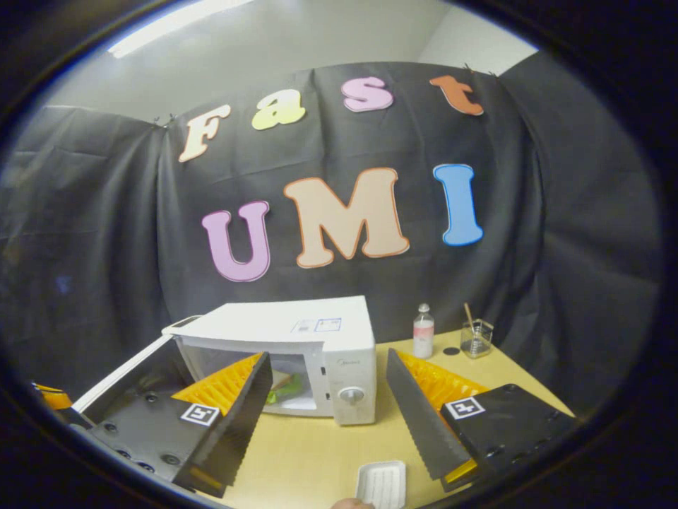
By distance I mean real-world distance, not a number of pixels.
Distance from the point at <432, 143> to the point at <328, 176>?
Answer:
399 mm
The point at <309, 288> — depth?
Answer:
731 mm
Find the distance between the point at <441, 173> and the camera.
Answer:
661 mm
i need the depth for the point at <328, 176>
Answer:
696 mm
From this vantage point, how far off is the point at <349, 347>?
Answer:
313 mm
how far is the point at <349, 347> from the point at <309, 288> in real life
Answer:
434 mm
